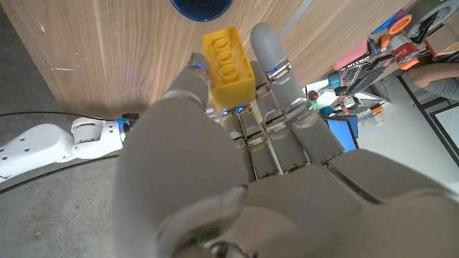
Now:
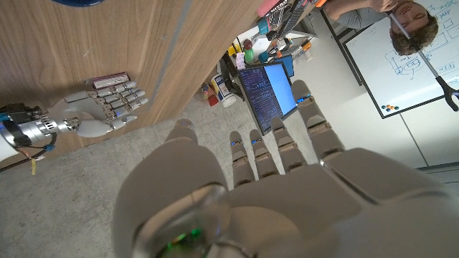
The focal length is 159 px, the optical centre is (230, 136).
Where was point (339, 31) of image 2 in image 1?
[425, 99]
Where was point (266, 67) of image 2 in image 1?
[329, 121]
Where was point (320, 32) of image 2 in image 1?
[397, 98]
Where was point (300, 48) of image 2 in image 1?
[368, 110]
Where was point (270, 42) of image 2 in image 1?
[336, 98]
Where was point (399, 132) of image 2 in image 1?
out of view
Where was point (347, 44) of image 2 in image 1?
[437, 115]
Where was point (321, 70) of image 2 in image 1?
[396, 139]
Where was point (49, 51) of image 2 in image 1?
[156, 65]
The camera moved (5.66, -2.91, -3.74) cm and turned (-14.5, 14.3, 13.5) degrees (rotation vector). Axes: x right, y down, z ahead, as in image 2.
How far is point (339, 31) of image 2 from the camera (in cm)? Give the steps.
In image 1: (425, 99)
Lens distortion: small, but non-square pixels can throw off triangulation
Depth ≈ 156.0 cm
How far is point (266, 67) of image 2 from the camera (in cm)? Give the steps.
In image 1: (329, 121)
Lens distortion: small, but non-square pixels can throw off triangulation
Depth ≈ 109.0 cm
